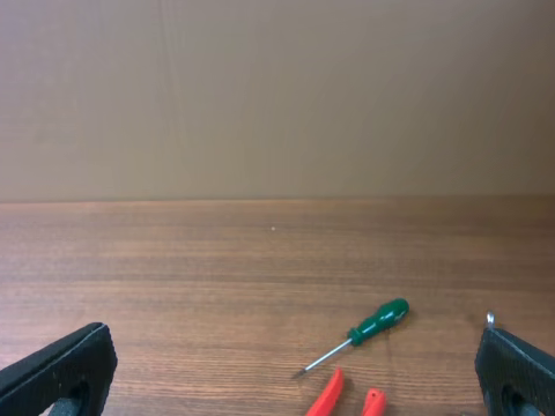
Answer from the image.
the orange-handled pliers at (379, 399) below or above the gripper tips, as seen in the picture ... below
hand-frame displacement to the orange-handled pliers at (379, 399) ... right: 2.4 in, down: 6.7 in, forward: 4.7 in
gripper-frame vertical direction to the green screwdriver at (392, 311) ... down
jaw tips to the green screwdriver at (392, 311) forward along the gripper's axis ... 8.3 in
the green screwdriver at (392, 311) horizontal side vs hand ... right
